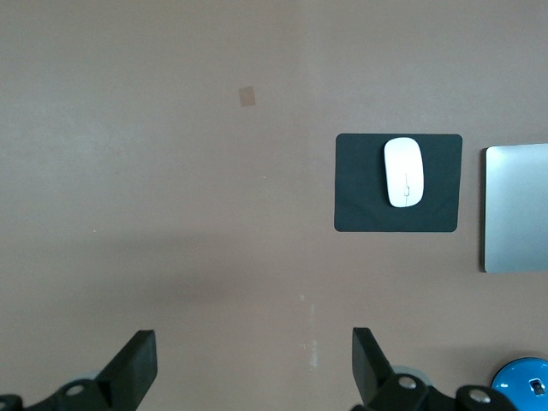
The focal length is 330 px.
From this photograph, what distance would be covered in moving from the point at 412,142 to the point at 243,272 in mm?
354

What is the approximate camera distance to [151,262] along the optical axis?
1.884 feet

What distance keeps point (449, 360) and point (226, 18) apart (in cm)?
69.6

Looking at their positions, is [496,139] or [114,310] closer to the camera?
[496,139]

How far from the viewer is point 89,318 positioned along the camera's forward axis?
0.59 meters

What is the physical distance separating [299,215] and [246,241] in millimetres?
100

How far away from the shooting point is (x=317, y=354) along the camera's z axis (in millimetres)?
590

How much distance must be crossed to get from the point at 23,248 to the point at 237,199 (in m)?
0.39

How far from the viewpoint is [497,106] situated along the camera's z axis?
0.54 metres

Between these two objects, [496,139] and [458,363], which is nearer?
[496,139]

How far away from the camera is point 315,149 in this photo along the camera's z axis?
0.55 m

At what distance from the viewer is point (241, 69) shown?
0.53 metres

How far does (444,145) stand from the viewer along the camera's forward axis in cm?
54.4

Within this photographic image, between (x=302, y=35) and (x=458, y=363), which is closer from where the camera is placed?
(x=302, y=35)

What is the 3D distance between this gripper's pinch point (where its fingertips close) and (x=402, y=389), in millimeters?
81

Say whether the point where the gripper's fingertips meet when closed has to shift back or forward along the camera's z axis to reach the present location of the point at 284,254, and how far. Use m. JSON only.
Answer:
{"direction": "forward", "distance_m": 0.405}

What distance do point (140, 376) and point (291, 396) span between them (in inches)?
21.49

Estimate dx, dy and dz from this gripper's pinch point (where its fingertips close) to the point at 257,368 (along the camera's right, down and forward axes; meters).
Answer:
(-0.025, 0.225, 0.430)

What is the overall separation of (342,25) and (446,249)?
40.8 cm

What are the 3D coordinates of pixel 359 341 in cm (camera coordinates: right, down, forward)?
(3.4, 5.4, 13.6)

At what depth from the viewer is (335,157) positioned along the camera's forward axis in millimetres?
549

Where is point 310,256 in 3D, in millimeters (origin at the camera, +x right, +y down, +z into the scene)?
(58, 81, 569)

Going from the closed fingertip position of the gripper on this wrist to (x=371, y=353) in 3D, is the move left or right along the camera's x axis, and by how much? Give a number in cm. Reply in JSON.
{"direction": "right", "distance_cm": 4.6}

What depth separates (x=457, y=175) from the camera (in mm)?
549

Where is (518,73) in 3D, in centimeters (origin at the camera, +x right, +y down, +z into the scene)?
(38.8, -21.8, 52.8)
